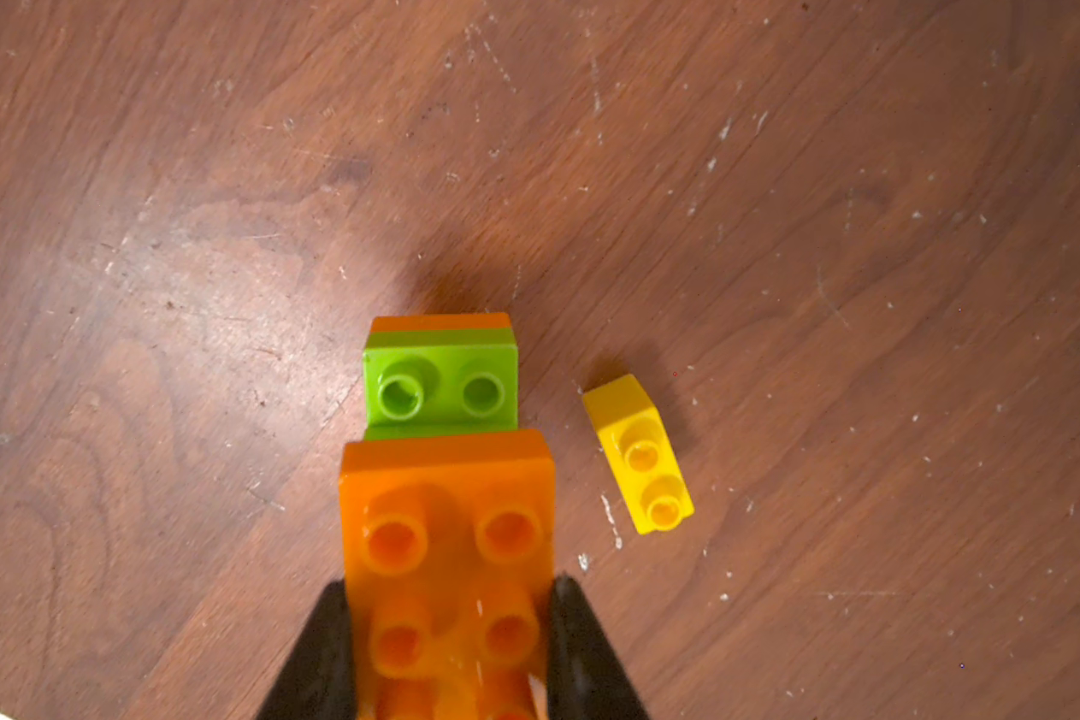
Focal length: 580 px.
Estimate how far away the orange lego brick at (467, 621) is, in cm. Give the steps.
Real span ≈ 2.9 cm
Endpoints: (353, 621), (547, 621)
Apparent span = 547 − 353 = 194 px
Depth = focal length × real span / apparent span = 580 × 2.9 / 194 = 8.7 cm
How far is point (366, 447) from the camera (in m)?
0.086
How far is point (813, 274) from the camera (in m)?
0.154
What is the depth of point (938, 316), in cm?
15.8
